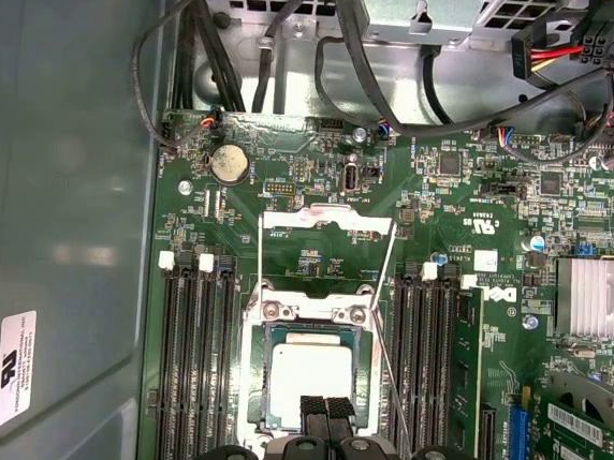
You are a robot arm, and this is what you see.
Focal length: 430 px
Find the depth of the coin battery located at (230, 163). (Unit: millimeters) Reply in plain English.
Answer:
The range from the camera to the coin battery located at (230, 163) is 229 millimeters.
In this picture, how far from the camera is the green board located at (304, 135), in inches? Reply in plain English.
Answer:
The green board located at (304, 135) has a depth from the camera of 9.4 inches.
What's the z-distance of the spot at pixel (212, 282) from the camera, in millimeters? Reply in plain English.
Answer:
The depth of the spot at pixel (212, 282) is 226 millimeters.
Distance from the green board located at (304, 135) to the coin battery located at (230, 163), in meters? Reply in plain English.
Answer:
Measured point to point, the coin battery located at (230, 163) and the green board located at (304, 135) are 0.044 meters apart.
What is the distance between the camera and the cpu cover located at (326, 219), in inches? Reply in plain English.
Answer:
In camera coordinates, the cpu cover located at (326, 219) has a depth of 9.1 inches.
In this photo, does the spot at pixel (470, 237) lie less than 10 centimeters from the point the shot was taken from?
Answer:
no
